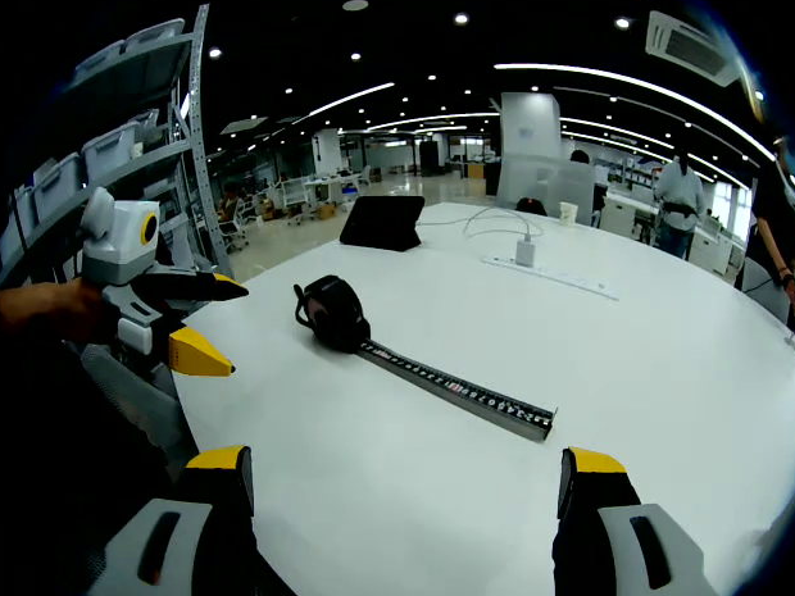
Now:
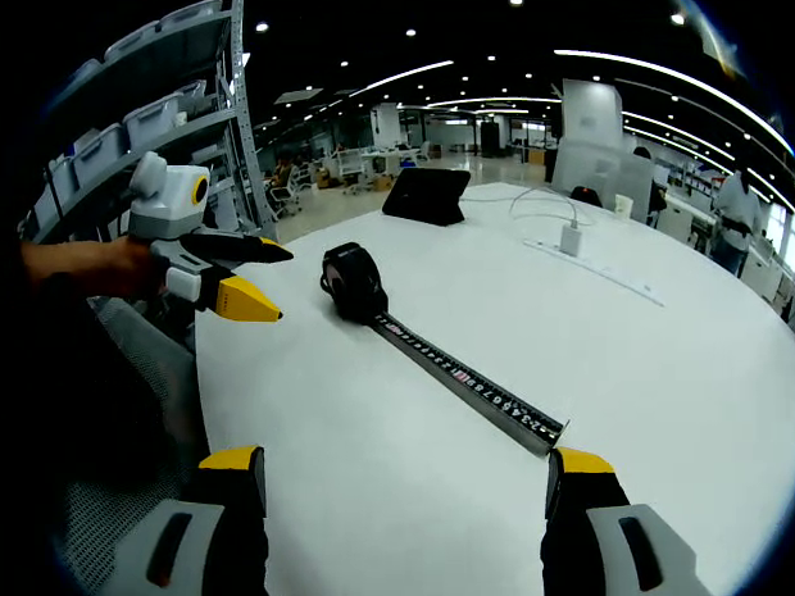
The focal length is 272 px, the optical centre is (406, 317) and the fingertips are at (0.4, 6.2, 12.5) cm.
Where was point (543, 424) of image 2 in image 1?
[536, 415]
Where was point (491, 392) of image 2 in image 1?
[485, 397]
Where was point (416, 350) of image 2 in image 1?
[407, 371]
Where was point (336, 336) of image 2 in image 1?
[323, 366]
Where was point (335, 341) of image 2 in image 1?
[322, 371]
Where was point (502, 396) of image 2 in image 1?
[495, 398]
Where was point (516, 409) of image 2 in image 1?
[509, 407]
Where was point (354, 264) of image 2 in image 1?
[337, 296]
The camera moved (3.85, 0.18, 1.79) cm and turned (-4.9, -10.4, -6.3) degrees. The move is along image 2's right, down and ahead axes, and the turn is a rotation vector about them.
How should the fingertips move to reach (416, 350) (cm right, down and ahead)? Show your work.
Match in image 1: (407, 371)
Lens distortion: small
Without the rotation = (407, 371) rotated by (4.9, 10.4, 6.3) degrees = (452, 350)
Parallax in x = 452 - 416 = 36 px
Pixels from centre = 452 - 406 = 46 px
Depth = (focal length · move right - pixels from centre · move ahead) / parallax = (272 · 3.85 - 46 · 1.79) / 36 = (1047.2 - 82.34) / 36 = 964.86 / 36 = 26.8 cm
Right of the camera = (x - centre x) · depth / focal length = (416 - 406) · 26.8 / 272 = 1.0 cm
Down from the camera = (y - centre y) · depth / focal length = (350 - 317) · 26.8 / 272 = 3.3 cm
From the fingertips = (right, down, depth) - fingertips = (1.0, 3.3, 26.8) - (0.4, 6.2, 12.5) = (0.6, -2.9, 14.3) cm
Would closing now pinch that exact spot? no
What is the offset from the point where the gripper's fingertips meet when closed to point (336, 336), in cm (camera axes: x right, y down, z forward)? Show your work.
Match in image 1: (323, 366)
Lens distortion: small
Without the rotation = (323, 366) rotated by (4.9, 10.4, 6.3) degrees = (372, 335)
Parallax in x = 372 - 336 = 36 px
Pixels from centre = 372 - 406 = -34 px
Depth = (focal length · move right - pixels from centre · move ahead) / parallax = (272 · 3.85 - (-34) · 1.79) / 36 = (1047.2 - (-60.86)) / 36 = 1108.06 / 36 = 30.8 cm
Right of the camera ≈ -8.1 cm
Down from the camera ≈ 2.2 cm
From the fingertips = (right, down, depth) - fingertips = (-8.1, 2.2, 30.8) - (0.4, 6.2, 12.5) = (-8.5, -4.0, 18.3) cm
Would closing now pinch that exact spot? no
